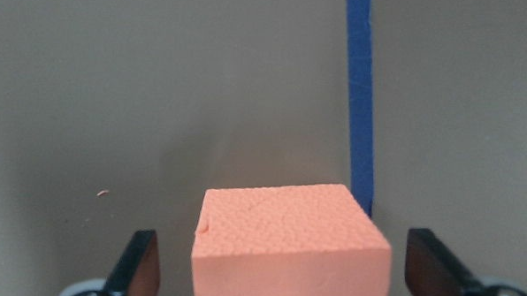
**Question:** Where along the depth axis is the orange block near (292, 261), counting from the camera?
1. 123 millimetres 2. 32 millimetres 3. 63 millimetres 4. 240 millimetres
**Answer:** 1

